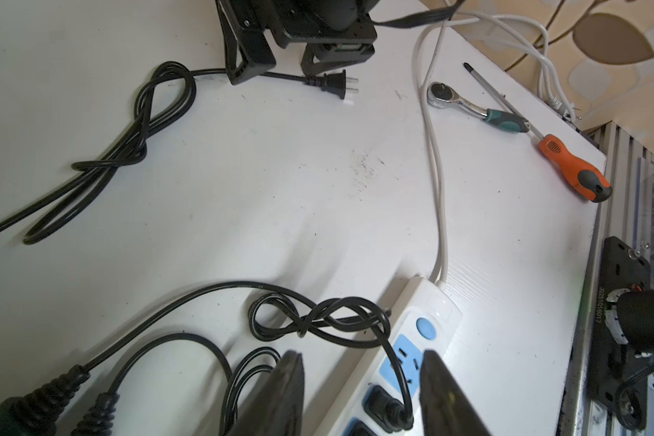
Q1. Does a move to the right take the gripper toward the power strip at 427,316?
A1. Yes

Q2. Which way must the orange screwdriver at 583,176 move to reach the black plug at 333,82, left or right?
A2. Left

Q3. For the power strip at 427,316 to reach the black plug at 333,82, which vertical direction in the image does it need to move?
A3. Up

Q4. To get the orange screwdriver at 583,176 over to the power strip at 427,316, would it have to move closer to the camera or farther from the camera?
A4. Closer

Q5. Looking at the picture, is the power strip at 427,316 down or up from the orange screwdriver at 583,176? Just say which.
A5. Down

